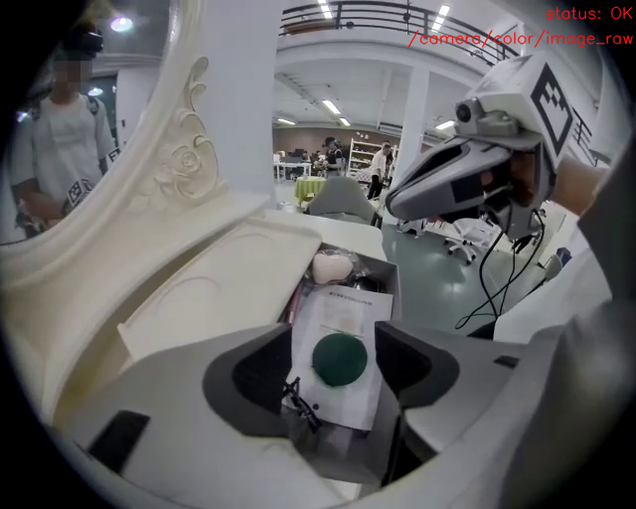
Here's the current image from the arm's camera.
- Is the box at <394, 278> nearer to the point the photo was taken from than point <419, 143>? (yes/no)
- Yes.
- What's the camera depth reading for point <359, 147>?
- 381 centimeters.
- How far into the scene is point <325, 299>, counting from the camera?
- 19 centimeters.
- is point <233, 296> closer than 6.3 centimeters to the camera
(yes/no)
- No.
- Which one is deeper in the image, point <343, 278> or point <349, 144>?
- Point <349, 144>.
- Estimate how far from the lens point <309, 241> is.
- 21 centimeters.
